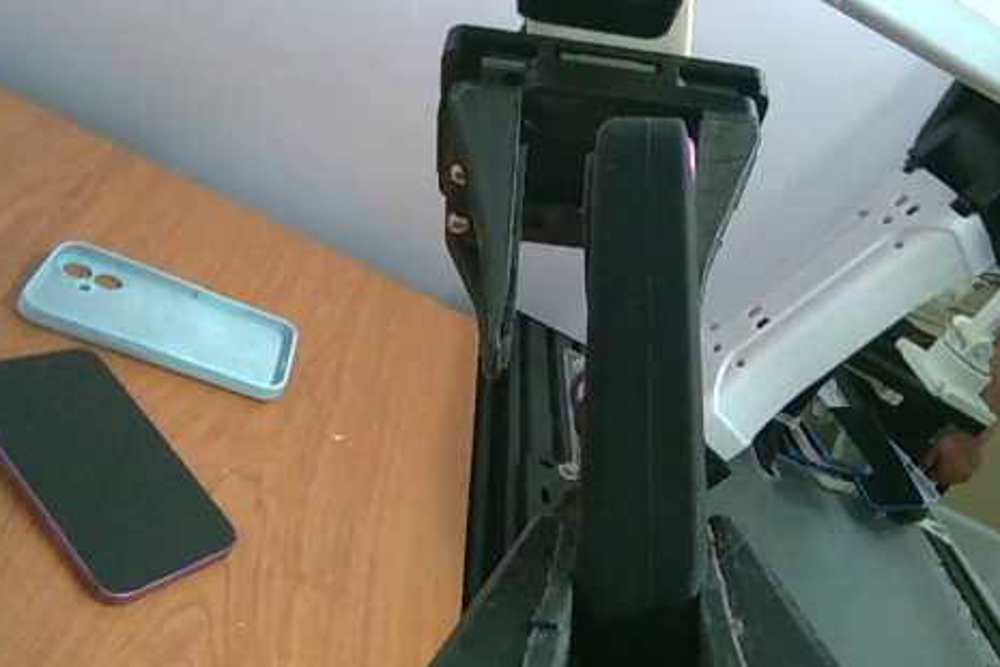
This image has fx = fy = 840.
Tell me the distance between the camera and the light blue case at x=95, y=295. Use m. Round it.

0.50

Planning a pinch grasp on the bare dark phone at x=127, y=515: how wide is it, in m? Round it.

0.07

